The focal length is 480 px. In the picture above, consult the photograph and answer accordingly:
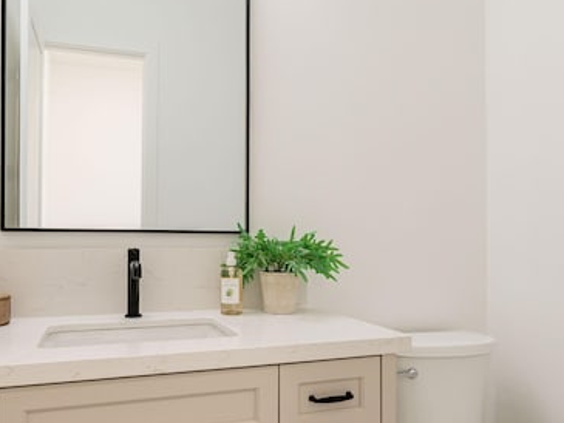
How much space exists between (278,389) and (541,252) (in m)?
1.21

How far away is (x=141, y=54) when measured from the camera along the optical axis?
5.06 ft

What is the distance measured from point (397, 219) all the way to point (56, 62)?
4.32 ft

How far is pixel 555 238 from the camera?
5.75ft

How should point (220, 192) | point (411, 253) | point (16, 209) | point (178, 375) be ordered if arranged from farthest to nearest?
1. point (411, 253)
2. point (220, 192)
3. point (16, 209)
4. point (178, 375)

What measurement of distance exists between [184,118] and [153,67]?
0.62 ft

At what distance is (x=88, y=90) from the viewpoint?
1466mm

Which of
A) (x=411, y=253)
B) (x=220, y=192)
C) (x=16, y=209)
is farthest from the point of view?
(x=411, y=253)

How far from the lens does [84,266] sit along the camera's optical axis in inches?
55.5

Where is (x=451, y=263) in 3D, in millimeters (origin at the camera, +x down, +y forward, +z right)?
(212, 1982, 676)

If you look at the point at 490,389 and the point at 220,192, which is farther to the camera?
the point at 490,389

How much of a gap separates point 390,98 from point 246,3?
648 mm

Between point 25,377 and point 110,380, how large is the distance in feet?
0.52

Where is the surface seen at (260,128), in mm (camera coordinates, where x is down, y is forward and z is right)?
(-288, 1697, -81)

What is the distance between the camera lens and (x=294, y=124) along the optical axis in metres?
1.75

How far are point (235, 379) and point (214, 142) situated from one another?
849mm

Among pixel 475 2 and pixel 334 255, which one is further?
pixel 475 2

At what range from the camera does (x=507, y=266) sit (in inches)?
76.8

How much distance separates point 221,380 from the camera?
101 centimetres

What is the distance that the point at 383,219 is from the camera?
1.87 metres

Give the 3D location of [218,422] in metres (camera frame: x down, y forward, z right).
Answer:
(0.46, 1.01, -0.14)

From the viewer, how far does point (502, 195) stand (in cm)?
199

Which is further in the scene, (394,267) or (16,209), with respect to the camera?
(394,267)
